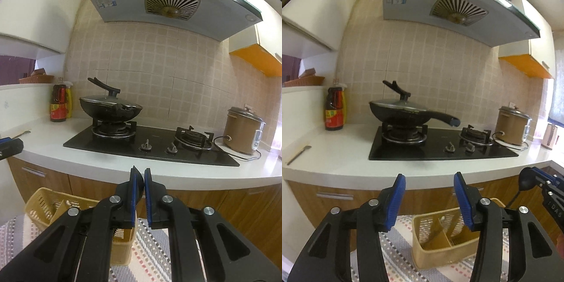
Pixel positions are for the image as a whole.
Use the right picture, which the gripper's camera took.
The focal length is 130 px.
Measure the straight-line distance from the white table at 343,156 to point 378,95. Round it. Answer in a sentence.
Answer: The Euclidean distance from the white table at 343,156 to point 378,95 measures 53 centimeters.
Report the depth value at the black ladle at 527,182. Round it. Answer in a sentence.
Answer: The camera is separated from the black ladle at 527,182 by 15 centimeters.
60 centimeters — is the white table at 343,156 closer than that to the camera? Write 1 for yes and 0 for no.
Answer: 1
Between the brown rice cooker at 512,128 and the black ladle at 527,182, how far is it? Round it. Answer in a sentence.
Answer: The straight-line distance between the black ladle at 527,182 and the brown rice cooker at 512,128 is 78 centimeters.
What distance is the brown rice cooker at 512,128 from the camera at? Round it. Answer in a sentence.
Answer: Measured from the camera, the brown rice cooker at 512,128 is 76 centimeters away.
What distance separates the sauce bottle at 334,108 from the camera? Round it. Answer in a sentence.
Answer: In camera coordinates, the sauce bottle at 334,108 has a depth of 59 centimeters.
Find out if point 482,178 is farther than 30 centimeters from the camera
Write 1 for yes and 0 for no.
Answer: 1
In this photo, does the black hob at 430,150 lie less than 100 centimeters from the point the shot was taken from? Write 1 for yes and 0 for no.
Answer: 1
